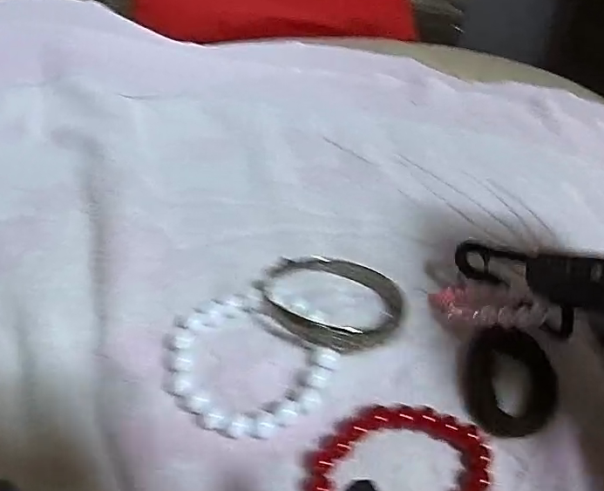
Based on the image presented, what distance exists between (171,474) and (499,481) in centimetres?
12.0

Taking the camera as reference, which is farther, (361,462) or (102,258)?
(102,258)

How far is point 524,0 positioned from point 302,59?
73.7cm

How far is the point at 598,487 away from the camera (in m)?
0.174

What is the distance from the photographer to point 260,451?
17.6 centimetres

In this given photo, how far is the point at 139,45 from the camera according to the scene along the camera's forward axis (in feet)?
1.569

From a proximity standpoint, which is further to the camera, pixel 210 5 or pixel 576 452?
pixel 210 5

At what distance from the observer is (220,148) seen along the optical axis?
1.130ft

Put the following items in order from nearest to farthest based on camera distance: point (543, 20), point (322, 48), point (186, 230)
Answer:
point (186, 230), point (322, 48), point (543, 20)

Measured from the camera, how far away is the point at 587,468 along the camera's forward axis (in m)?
0.181

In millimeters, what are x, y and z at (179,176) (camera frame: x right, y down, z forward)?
(-71, -42, 313)

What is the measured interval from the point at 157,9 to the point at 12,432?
0.624m

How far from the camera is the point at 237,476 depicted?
0.168 meters

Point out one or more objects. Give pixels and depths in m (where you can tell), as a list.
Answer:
- pale pink cloth (90,204): 0.287 m
- white bead bracelet (203,396)
- red bead bracelet (403,419)
- silver bangle (334,291)

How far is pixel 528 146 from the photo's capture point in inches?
15.58

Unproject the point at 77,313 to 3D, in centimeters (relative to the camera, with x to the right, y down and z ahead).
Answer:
(-9.9, 2.9, 22.1)

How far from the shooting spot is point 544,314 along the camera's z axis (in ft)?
0.741

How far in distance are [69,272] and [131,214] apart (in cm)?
5.2
